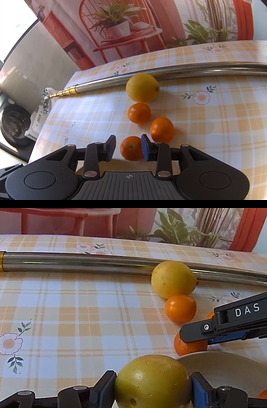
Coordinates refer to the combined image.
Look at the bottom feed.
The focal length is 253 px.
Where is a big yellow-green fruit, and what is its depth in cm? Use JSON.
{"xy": [153, 390], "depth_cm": 11.8}
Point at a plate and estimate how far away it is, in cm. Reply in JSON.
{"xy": [227, 369], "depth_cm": 25.8}
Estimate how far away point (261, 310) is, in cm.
16.4
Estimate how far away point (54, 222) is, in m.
0.697
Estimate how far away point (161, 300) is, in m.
0.349
